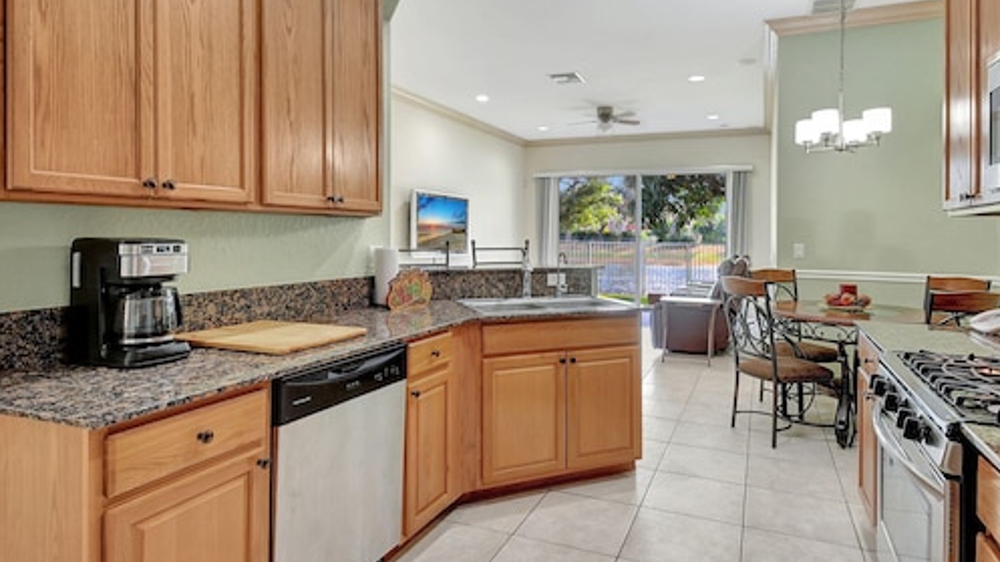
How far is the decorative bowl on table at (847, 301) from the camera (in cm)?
349.1
